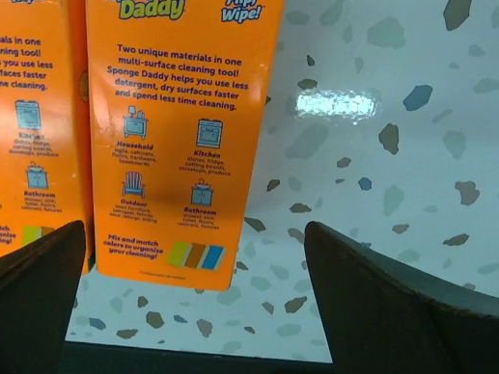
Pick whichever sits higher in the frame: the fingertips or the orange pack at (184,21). the orange pack at (184,21)
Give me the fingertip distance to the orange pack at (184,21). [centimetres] 7.8 centimeters
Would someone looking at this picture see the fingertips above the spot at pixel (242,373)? yes
